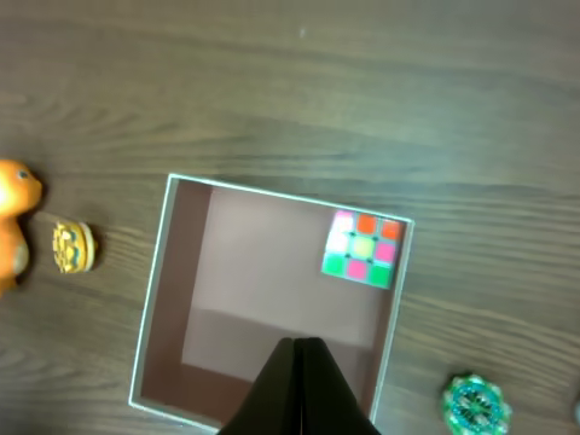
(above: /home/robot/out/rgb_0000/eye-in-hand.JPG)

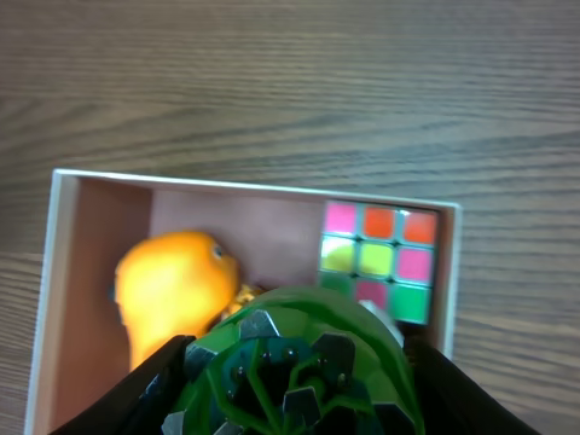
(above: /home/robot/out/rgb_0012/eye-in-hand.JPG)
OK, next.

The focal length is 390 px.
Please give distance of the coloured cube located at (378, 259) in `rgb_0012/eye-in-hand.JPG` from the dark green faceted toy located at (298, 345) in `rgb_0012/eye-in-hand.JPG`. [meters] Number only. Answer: 0.123
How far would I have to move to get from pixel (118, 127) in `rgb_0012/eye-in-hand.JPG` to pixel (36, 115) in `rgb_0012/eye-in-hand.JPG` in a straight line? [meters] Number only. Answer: 0.072
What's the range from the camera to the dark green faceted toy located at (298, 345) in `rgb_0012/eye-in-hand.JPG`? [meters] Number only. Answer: 0.079
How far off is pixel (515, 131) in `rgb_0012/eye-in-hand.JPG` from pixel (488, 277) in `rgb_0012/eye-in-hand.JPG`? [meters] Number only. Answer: 0.092
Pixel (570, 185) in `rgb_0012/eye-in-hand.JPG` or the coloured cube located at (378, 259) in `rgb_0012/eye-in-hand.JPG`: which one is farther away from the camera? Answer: pixel (570, 185) in `rgb_0012/eye-in-hand.JPG`
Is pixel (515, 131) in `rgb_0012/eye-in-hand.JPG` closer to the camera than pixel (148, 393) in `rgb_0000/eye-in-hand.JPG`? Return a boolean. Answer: True
